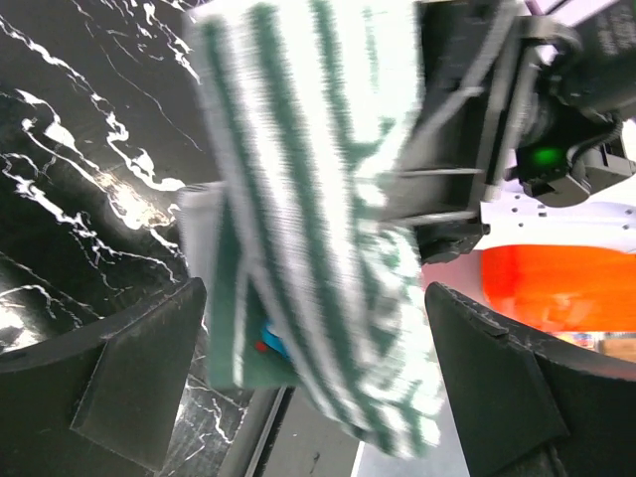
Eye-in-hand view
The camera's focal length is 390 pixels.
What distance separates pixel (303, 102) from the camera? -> 0.112 meters
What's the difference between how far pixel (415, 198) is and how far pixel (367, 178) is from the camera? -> 0.059 meters
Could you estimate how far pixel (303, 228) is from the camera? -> 0.129 meters
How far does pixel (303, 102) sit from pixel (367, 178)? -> 0.031 meters
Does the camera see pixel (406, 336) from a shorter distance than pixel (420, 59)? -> Yes
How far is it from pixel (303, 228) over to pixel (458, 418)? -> 0.076 meters
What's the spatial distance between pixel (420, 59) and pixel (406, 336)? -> 0.130 meters
